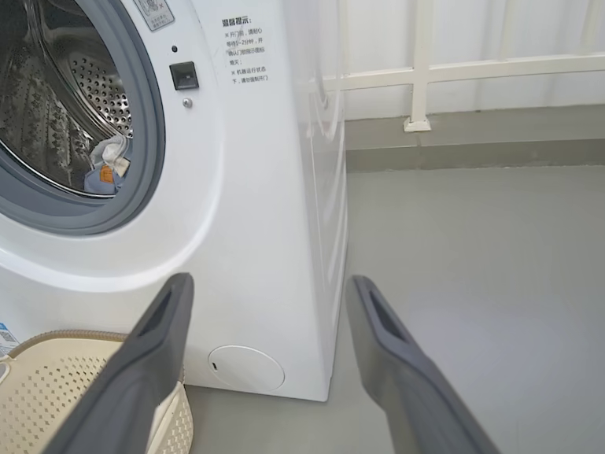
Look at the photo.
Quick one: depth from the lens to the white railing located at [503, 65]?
98.3cm
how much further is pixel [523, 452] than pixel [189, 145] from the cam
11.9cm
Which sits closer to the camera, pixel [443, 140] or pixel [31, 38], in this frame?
pixel [31, 38]
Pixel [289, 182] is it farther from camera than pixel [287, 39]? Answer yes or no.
yes
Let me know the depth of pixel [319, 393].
51.0cm
